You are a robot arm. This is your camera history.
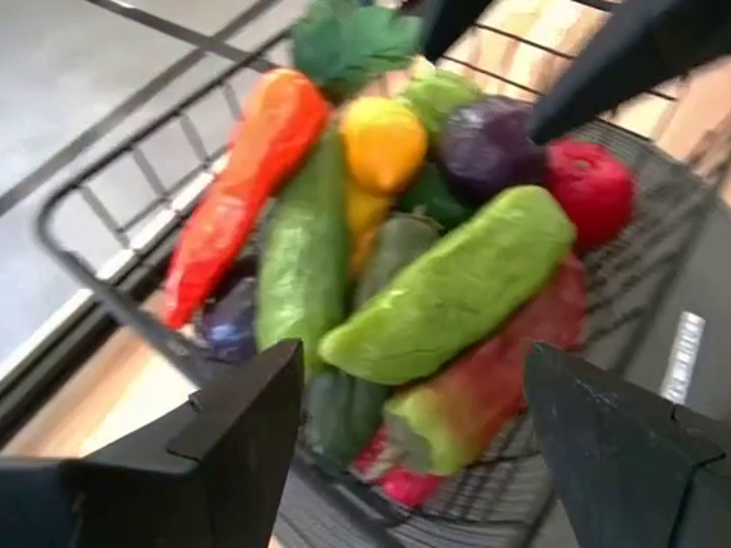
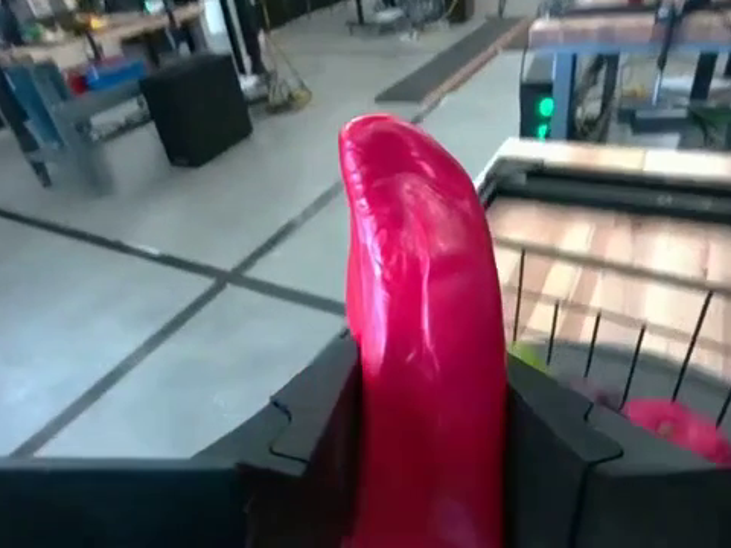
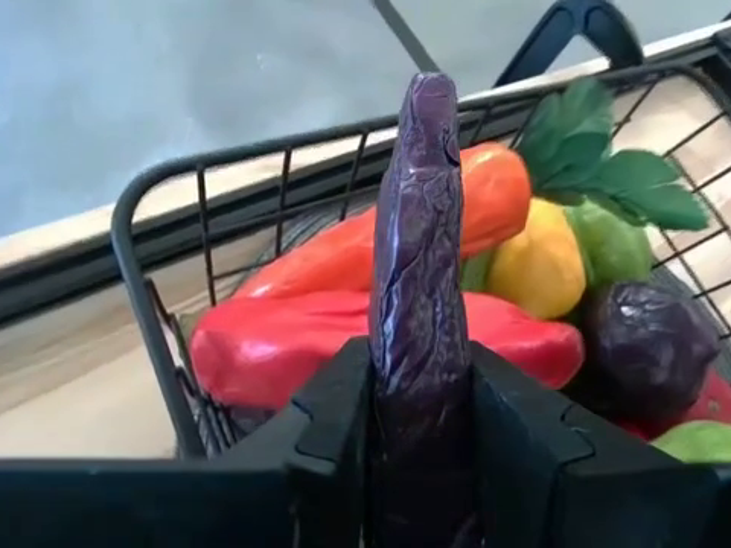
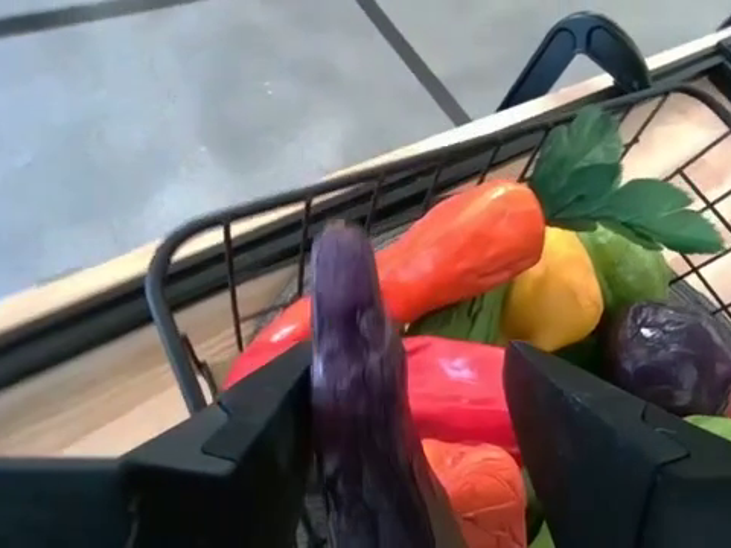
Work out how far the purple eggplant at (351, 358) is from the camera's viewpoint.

8.3 cm

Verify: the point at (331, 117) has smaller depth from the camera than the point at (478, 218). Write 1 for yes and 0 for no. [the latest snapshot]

0

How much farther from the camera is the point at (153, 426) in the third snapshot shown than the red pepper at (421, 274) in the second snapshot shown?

14.1 cm

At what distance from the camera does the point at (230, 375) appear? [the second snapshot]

159.1 cm

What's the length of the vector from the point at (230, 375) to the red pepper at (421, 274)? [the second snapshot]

160.3 cm

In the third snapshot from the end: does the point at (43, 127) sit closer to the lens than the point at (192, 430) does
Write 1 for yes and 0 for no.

0

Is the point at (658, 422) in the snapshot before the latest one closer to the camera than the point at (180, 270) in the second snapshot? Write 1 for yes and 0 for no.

1

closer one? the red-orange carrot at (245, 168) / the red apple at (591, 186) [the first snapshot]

the red-orange carrot

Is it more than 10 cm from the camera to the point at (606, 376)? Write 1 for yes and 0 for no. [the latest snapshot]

1

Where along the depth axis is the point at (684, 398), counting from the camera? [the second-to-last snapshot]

21.1 cm

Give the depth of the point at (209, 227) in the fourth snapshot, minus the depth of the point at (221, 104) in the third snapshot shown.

-115.0 cm

